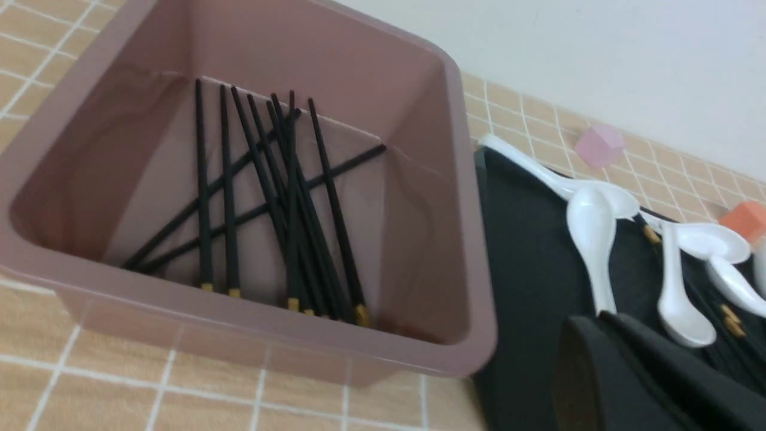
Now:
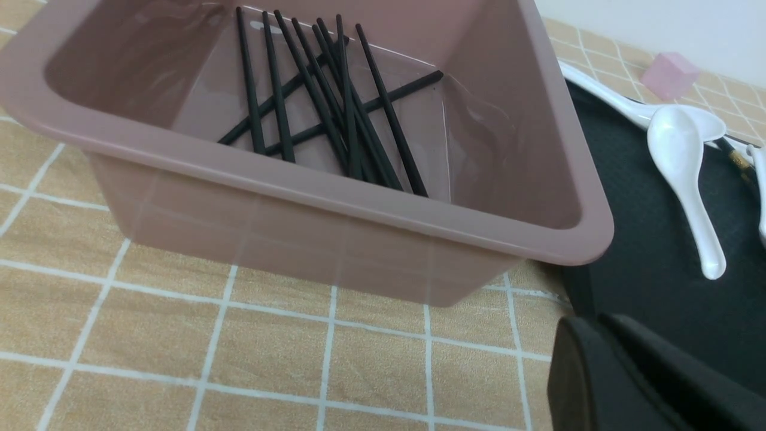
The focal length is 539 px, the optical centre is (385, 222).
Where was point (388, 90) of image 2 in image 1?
[332, 166]
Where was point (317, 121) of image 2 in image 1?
[262, 200]
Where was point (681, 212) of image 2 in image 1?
[589, 288]
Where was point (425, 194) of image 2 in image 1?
[355, 276]
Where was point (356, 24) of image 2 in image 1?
[309, 98]
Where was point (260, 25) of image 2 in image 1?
[217, 98]
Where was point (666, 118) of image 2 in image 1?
[585, 196]
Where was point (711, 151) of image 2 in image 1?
[625, 225]
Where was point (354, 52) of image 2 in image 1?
[305, 125]
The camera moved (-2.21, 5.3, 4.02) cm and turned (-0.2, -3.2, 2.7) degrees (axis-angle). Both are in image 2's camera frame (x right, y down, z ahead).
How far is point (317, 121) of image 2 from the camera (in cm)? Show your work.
In image 1: (262, 200)
Lens distortion: small
Corrected for the turn = (262, 200) rotated by (0.2, 3.2, -2.7) degrees = (292, 203)
Parallax in y = 203 - 121 = 82 px
Pixels from centre = 203 - 222 = -19 px
Depth = (focal length × move down - pixels from centre × move ahead) / parallax = (539 × 5.3 - (-19) × 4.02) / 82 = (2856.7 - (-76.38)) / 82 = 2933.08 / 82 = 35.8 cm
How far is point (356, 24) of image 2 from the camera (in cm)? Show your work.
In image 1: (309, 98)
Lens distortion: small
Corrected for the turn = (309, 98) rotated by (0.2, 3.2, -2.7) degrees = (334, 100)
Parallax in y = 100 - 24 = 76 px
Pixels from centre = 100 - 222 = -122 px
Depth = (focal length × move down - pixels from centre × move ahead) / parallax = (539 × 5.3 - (-122) × 4.02) / 76 = (2856.7 - (-490.44)) / 76 = 3347.14 / 76 = 44.0 cm
